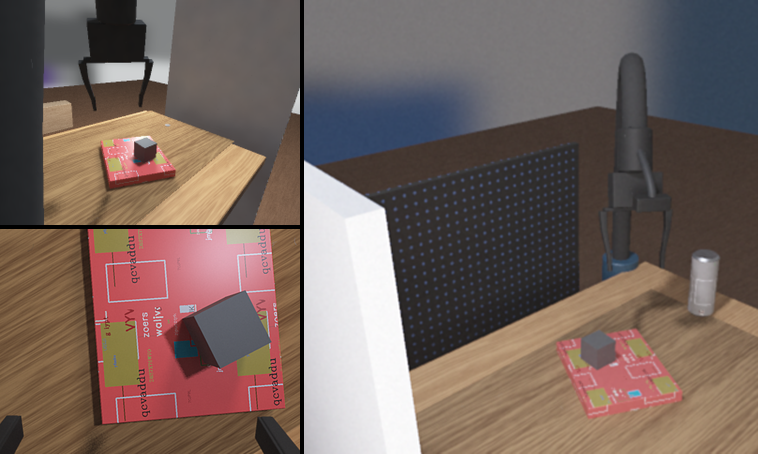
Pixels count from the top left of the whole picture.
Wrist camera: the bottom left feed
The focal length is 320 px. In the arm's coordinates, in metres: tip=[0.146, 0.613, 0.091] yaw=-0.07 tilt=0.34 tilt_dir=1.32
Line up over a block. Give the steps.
Block: pixel (226, 329)
Going straight down, the gripper lands at: (126, 374)
Error right in the picture ≈ 0.074 m
Error up in the picture ≈ 0.038 m
Picture right, in the arm's axes = (cos(yaw), sin(yaw)) = (cos(-0.07), sin(-0.07)) = (0.998, -0.070)
Picture up, in the arm's axes = (-sin(yaw), cos(yaw)) = (0.070, 0.998)
Move = error right · picture right + error up · picture up = 0.074 · (0.998, -0.070) + 0.038 · (0.070, 0.998) = (0.077, 0.033) m
Target = tip + move = (0.146, 0.613) + (0.077, 0.033) = (0.223, 0.646) m
Length of the move = √(0.077² + 0.033²) = 0.084 m
Lined up before moving (within 0.02 m)? 0.084 ≥ 0.02, so no
